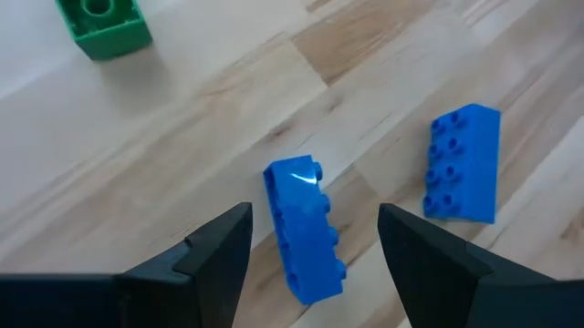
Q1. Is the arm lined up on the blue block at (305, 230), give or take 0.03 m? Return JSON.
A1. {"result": true}

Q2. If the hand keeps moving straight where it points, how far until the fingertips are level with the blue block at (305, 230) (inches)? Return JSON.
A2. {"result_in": 0.7}

